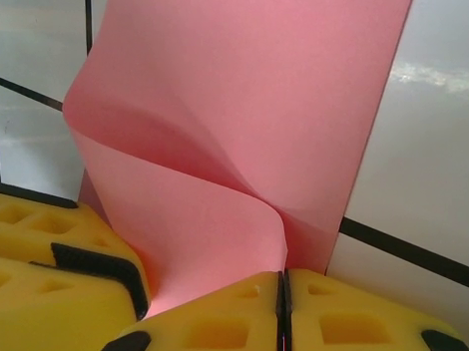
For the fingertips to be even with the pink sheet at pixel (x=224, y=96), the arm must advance 27 millimeters.
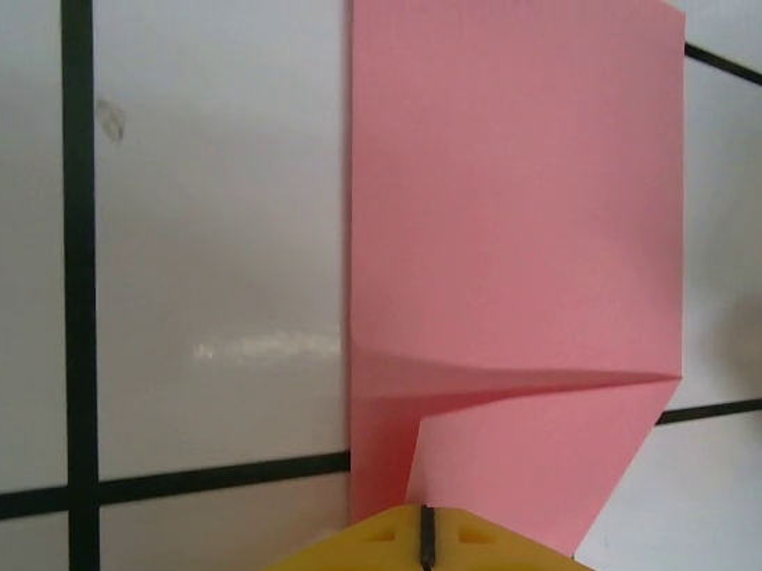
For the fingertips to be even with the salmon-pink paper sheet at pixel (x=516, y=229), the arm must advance 49 millimeters.
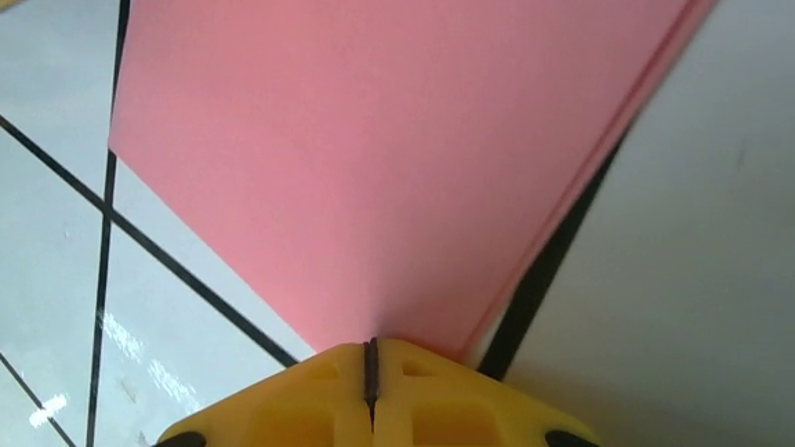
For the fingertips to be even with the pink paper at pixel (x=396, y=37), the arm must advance 13 millimeters.
